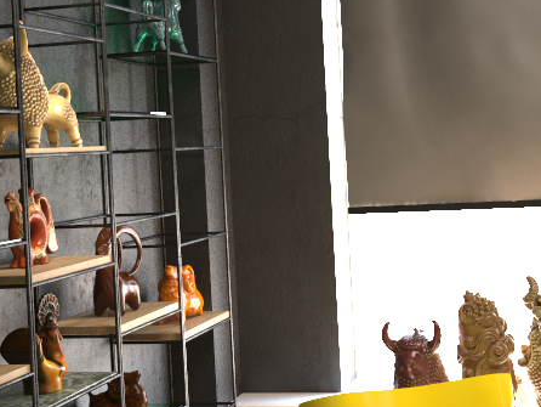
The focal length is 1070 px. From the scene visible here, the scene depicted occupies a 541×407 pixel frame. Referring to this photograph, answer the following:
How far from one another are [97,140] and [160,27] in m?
0.47

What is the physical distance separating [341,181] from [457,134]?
60 cm

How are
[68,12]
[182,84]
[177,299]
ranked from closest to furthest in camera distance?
[68,12] → [177,299] → [182,84]

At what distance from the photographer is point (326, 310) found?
4.51 meters

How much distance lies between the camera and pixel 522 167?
4212 mm

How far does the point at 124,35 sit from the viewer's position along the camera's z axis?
4068mm

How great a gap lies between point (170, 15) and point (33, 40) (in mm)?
746

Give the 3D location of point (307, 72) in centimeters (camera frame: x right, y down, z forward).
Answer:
(15, -55, 447)

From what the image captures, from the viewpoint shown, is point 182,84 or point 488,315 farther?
point 182,84

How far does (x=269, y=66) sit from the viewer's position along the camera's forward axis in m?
4.51

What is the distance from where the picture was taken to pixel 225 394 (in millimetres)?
4450

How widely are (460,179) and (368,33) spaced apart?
710 mm

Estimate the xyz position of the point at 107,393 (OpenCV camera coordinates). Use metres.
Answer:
(-0.53, 0.62, 3.64)

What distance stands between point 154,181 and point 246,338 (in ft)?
2.68

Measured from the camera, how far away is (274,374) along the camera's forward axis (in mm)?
4596

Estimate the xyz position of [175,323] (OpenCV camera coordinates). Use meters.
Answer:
(-0.35, 0.44, 4.06)

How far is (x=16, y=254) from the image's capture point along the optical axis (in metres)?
3.06

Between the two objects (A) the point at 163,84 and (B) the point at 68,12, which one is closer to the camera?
(B) the point at 68,12

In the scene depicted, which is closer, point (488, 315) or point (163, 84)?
point (488, 315)

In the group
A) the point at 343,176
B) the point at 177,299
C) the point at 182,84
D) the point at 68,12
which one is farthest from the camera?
the point at 343,176

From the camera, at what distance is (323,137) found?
4466mm

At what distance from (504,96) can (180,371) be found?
1699 millimetres

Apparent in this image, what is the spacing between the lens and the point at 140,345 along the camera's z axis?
4.13 m
